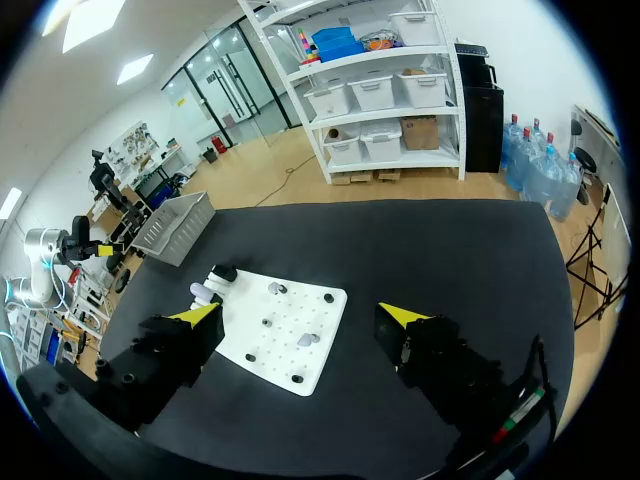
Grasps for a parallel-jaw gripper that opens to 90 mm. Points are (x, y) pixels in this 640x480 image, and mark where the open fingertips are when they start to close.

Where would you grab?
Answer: [[301, 333], [317, 349]]

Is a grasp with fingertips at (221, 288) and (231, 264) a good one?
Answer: Yes

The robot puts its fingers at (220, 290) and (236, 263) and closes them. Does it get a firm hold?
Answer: Yes

